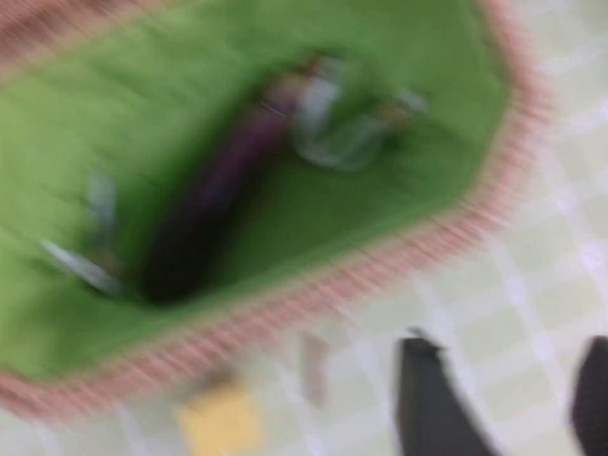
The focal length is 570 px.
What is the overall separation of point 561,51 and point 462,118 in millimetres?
156

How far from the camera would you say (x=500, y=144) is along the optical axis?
0.710 ft

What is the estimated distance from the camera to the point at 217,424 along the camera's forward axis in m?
0.297

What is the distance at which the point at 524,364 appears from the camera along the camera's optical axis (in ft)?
1.106

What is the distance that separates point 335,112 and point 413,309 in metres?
0.124

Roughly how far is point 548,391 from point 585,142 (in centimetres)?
14.9

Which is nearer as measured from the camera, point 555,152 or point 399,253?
point 399,253

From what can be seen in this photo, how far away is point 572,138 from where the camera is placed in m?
0.352

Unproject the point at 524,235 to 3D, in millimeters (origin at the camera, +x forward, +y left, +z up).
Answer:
(345, -130, -4)

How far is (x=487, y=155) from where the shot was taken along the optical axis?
0.720 ft

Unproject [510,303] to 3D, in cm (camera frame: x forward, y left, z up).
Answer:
(34.1, -12.1, -4.4)

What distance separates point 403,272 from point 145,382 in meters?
0.104

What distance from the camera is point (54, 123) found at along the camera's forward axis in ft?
0.885

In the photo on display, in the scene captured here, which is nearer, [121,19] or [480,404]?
[121,19]

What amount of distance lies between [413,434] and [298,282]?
128mm

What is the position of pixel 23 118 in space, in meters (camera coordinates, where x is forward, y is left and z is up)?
(0.248, 0.123, 0.048)

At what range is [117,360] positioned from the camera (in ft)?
0.675

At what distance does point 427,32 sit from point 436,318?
0.539 ft

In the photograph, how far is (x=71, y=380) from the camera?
20.4 cm

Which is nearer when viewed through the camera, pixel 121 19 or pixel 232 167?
pixel 121 19

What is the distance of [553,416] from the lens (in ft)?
1.097
